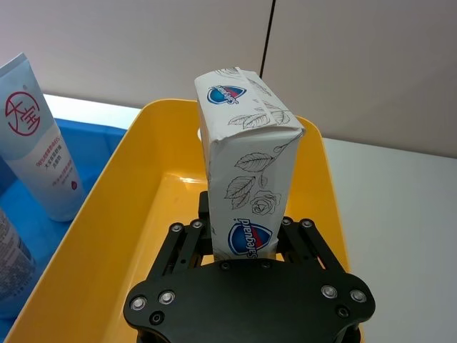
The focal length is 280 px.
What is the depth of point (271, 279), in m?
0.112
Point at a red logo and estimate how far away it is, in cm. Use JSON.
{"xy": [21, 106], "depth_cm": 22.6}
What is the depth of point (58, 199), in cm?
28.7
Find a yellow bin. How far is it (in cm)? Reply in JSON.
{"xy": [146, 189], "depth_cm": 32.6}
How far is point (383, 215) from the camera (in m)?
0.380
